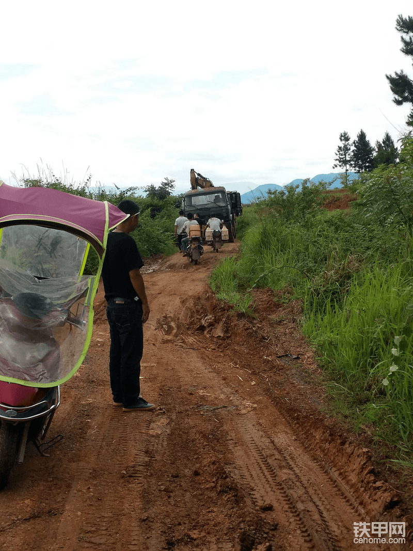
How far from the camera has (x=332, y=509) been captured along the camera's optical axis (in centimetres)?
294

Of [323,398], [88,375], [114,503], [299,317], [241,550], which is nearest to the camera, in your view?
[241,550]

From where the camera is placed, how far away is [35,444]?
3.53m

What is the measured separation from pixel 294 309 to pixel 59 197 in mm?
4527

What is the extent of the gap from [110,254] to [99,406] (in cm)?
157

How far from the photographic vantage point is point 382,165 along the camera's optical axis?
6691mm

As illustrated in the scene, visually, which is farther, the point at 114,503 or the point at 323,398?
the point at 323,398

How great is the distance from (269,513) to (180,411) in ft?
5.83

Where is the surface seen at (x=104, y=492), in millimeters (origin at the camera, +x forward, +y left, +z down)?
(3094, 698, 1480)

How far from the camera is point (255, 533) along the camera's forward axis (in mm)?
2639

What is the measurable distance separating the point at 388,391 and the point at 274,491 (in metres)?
1.39

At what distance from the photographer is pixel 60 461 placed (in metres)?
3.53

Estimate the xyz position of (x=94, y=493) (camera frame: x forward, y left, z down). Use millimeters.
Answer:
(3082, 758, 1478)

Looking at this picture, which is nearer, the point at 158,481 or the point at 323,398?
the point at 158,481

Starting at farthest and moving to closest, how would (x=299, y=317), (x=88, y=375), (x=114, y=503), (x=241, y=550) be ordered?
(x=299, y=317) → (x=88, y=375) → (x=114, y=503) → (x=241, y=550)

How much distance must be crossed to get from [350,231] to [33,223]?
607cm

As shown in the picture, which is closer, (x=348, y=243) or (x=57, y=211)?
(x=57, y=211)

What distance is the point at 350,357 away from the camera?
4.71 m

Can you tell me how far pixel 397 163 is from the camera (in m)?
7.53

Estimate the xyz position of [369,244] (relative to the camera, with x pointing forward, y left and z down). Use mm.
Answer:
(6930, -2484, -472)

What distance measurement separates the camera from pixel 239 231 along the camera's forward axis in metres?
24.0

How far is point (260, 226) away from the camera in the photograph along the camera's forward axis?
11.1 meters

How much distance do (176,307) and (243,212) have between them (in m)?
21.6
